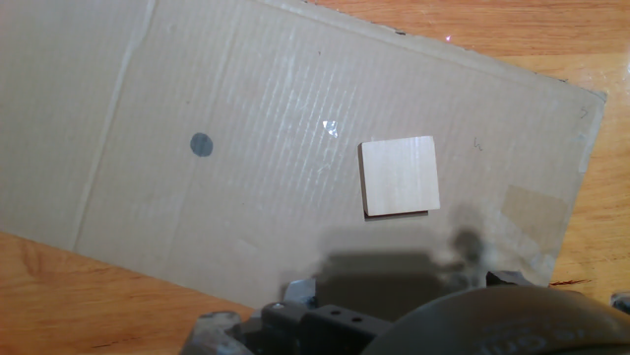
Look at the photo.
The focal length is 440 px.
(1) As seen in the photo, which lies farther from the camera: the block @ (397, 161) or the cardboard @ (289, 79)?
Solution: the cardboard
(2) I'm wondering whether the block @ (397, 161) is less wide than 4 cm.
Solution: no
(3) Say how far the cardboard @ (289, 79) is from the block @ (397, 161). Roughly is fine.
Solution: 13 cm
